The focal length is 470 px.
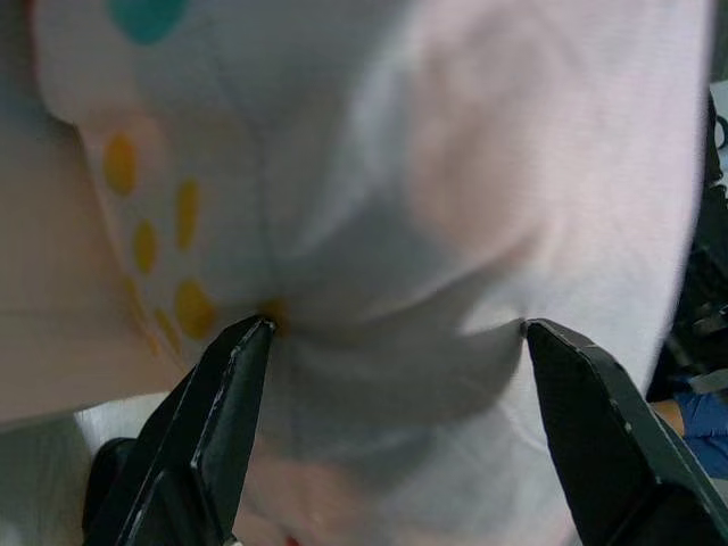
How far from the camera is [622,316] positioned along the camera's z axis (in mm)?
117

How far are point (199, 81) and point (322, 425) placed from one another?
0.266 feet

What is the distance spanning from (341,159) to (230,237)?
33 millimetres

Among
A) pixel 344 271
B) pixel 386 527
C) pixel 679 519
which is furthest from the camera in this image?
pixel 386 527

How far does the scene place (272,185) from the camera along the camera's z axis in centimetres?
8.6

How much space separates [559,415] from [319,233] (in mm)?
60

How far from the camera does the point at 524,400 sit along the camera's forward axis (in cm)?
10.8

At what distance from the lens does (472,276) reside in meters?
0.10

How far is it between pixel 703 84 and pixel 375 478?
0.13 meters

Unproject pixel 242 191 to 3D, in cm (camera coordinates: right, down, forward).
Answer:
(-2.5, -1.5, 9.2)

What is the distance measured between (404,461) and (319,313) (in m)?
0.04

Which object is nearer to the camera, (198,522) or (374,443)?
(198,522)

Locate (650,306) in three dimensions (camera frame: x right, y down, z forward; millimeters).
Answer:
(73, 10, 118)

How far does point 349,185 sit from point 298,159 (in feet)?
0.03

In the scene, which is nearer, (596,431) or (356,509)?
(596,431)

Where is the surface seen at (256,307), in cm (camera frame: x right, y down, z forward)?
(-2.4, 0.8, 10.2)

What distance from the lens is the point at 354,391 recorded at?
105 millimetres

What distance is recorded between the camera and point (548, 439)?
0.317 ft

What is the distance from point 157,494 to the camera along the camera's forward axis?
0.06 m

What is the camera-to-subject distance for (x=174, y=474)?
2.54 inches

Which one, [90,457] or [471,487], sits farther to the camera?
[90,457]

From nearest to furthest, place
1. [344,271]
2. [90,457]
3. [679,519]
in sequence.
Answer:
[679,519] → [344,271] → [90,457]

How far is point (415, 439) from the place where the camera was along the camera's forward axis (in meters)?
0.11
